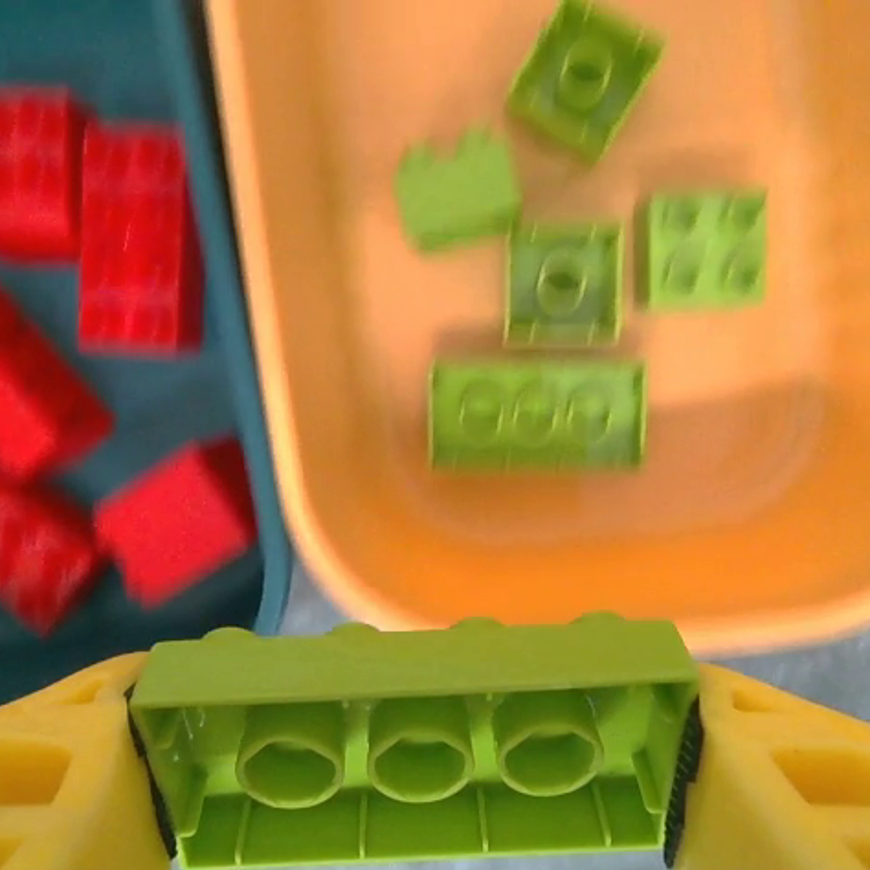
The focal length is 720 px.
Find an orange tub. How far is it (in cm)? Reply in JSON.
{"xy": [821, 472], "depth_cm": 20.9}
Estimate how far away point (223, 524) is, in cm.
20.5
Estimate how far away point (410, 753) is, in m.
0.088
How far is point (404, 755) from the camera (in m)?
0.088
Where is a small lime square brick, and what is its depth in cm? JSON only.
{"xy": [586, 74], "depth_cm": 19.1}
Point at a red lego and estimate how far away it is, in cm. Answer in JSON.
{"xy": [182, 522], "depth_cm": 20.6}
